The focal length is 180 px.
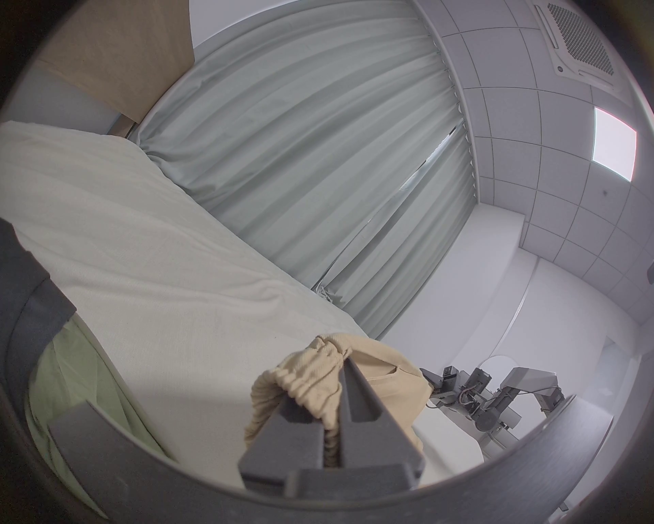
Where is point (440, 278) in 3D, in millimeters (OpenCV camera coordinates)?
(1502, 221, 2084)

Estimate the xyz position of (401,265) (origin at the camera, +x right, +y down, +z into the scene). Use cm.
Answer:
(80.8, 4.1, 182.2)

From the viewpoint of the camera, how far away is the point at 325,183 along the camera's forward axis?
1020 millimetres

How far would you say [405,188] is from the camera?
1.352 metres

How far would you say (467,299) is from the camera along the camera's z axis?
186.2 cm

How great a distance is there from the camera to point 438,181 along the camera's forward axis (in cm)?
149.3

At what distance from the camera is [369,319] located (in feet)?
6.059

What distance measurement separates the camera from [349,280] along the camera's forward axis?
1.439 meters

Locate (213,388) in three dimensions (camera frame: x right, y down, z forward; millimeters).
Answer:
(-124, 139, 147)

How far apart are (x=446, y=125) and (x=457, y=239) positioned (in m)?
1.527

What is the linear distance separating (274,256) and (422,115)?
1652mm

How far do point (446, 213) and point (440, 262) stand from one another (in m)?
0.694

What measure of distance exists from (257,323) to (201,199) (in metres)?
0.755

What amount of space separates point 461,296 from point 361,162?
2031 millimetres

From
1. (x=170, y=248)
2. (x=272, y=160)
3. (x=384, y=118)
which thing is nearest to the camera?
(x=170, y=248)

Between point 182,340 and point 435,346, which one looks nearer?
point 182,340

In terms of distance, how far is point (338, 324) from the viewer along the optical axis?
0.945 metres

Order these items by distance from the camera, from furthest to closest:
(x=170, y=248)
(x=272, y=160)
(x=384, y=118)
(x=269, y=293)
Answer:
(x=384, y=118) → (x=272, y=160) → (x=269, y=293) → (x=170, y=248)

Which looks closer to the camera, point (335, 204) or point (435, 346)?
point (335, 204)

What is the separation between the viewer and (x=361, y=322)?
1793mm

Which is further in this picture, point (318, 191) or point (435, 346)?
point (435, 346)

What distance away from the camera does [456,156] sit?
1.532 meters

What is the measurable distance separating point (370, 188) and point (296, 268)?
0.769m
